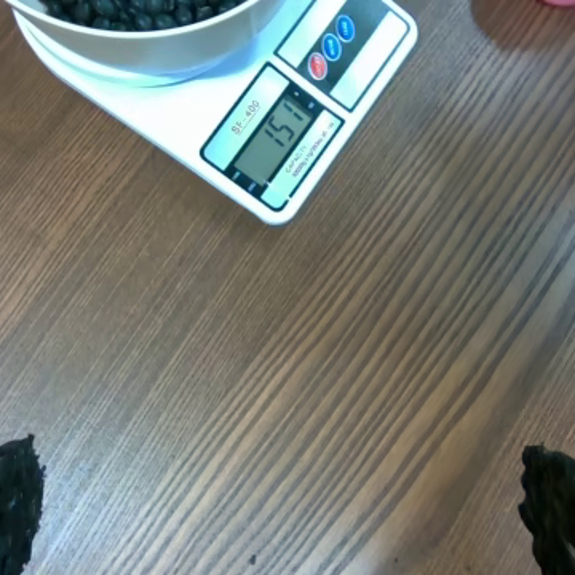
* **the bowl located at <176, 50> depth from viewpoint:** 0.210 metres.
* **fingertip-to-scale located at <254, 122> distance:** 0.229 metres.
* **sideways alignment to the bowl located at <176, 50>:** Left: 0.048 metres.
* **wrist cam up-down from the gripper axis to the bowl located at <176, 50>:** Up: 0.067 metres.
